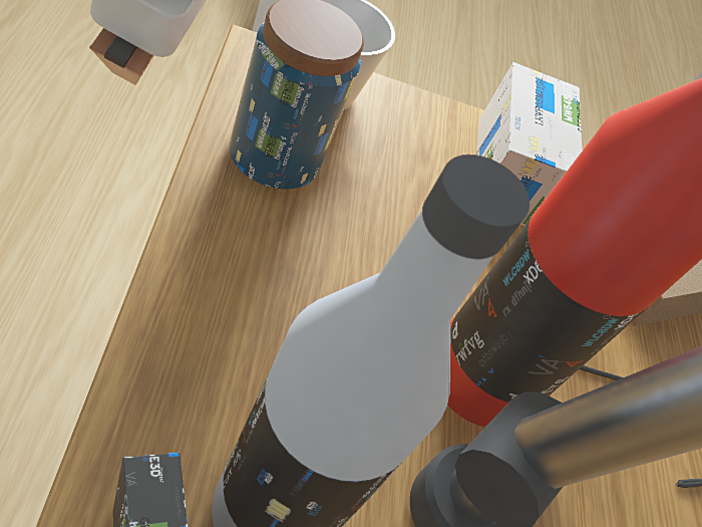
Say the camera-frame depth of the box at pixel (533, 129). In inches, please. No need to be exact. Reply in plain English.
I'd say 26 in.
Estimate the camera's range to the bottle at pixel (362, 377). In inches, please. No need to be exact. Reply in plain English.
11 in or so.
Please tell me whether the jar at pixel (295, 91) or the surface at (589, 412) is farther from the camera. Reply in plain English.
The jar at pixel (295, 91) is farther.
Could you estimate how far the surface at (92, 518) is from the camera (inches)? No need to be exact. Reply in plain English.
Depth: 17 in.
